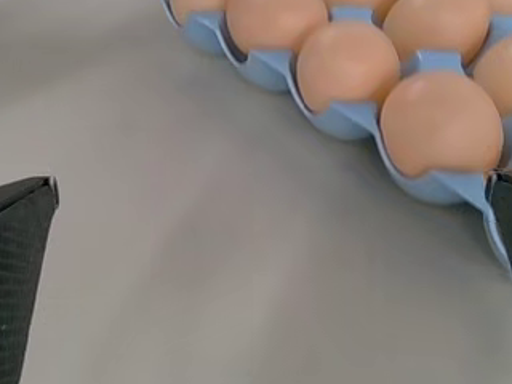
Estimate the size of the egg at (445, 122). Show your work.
Physical size ≈ 4.2 cm
Edge pixels: (381, 128), (499, 118)
Apparent size = √((499 - 381)² + (128 - 118)²) = 118 px
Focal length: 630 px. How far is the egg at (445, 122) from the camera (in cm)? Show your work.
Distance from the camera = focal length · physical size / apparent size = 630 · 4.2 / 118 = 22.4 cm
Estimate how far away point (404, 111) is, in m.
0.23
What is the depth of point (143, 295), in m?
0.22
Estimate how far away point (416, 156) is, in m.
0.23
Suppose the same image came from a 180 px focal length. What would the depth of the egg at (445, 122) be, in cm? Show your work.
Distance from the camera = focal length · physical size / apparent size = 180 · 4.2 / 118 = 6.4 cm
